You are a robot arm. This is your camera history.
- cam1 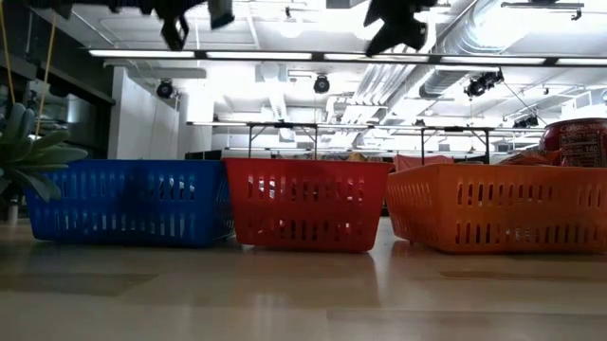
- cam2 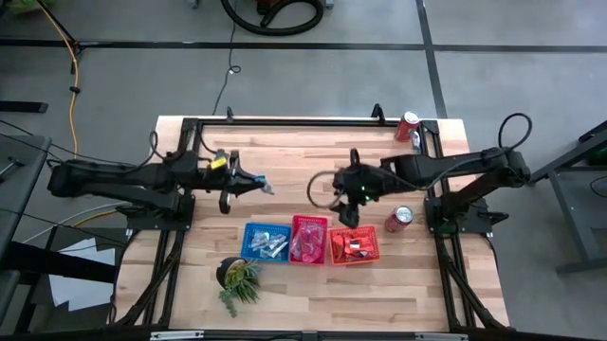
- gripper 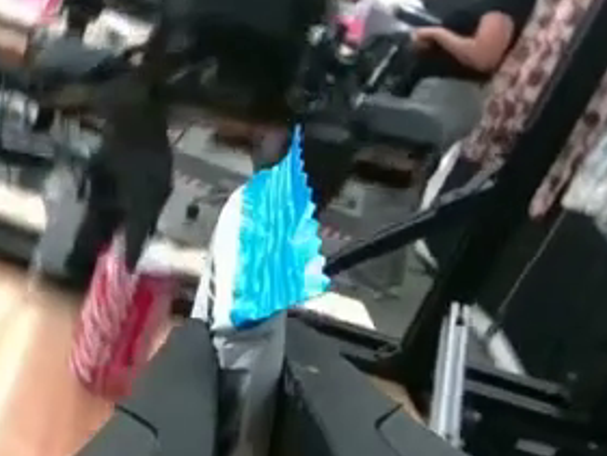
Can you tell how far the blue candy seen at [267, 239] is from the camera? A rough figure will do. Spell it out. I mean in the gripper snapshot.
ten centimetres

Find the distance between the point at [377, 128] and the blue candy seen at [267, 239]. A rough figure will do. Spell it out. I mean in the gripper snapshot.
twenty-four centimetres

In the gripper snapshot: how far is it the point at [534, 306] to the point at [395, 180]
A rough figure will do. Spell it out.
three hundred thirteen centimetres

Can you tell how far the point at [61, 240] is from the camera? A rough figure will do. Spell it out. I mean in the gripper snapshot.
sixty-nine centimetres

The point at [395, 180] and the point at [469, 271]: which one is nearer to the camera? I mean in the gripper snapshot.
the point at [395, 180]

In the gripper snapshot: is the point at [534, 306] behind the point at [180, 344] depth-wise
yep

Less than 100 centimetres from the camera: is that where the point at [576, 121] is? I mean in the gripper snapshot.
yep

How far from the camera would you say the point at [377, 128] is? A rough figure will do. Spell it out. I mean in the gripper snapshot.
thirty-two centimetres

